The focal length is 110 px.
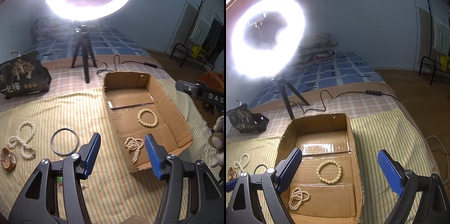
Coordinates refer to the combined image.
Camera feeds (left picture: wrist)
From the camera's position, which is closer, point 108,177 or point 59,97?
point 108,177

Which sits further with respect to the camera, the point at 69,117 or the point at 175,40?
the point at 175,40

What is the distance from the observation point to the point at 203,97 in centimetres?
9.4

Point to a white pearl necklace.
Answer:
(23, 137)

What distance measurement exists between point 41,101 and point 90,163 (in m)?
0.293

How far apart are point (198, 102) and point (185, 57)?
895mm

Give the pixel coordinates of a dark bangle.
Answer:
(65, 143)

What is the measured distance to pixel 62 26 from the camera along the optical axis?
67.1 centimetres

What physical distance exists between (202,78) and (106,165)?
1.769 meters

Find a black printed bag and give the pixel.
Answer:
[21, 77]

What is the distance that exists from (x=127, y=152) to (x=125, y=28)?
176.3 centimetres

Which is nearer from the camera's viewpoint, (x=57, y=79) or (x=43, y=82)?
(x=43, y=82)

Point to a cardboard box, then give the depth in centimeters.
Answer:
(177,117), 24.8 centimeters

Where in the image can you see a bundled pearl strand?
(134, 147)

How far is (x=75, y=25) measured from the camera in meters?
0.237

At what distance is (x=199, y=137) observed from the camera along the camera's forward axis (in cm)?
26.9

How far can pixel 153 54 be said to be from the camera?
1581mm

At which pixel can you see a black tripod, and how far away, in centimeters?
(84,50), 30.0 centimeters

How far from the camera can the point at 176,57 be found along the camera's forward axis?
67.55 inches

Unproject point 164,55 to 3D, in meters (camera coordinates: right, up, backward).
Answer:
(0.975, 1.068, -1.633)

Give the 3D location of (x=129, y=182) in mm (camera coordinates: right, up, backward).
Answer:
(33, -152, -189)

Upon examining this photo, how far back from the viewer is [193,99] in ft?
3.142

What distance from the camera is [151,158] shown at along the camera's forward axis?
0.276 ft
